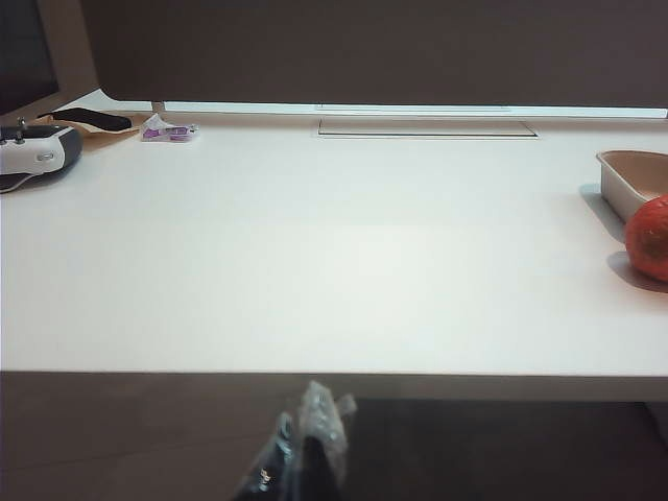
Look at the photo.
1. In terms of distance from the camera, by what margin does the surface at (x=240, y=110) exceed the surface at (x=395, y=273)?
49.2 cm
2. In terms of distance from the camera, by what margin does the surface at (x=506, y=92) exceed the surface at (x=233, y=282)?
47.2 cm
3. In terms of distance from the camera, by what margin does the surface at (x=77, y=153) exceed the surface at (x=503, y=406)?
27.8 cm
4. Distance of the surface at (x=394, y=267) from the lens?
43.7 cm
